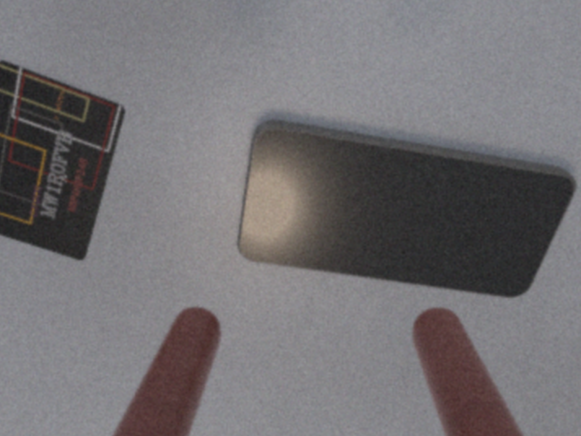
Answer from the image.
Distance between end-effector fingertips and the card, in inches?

6.4

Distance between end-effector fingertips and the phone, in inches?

4.5

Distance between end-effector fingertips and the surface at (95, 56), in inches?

5.9

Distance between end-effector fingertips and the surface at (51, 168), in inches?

6.3

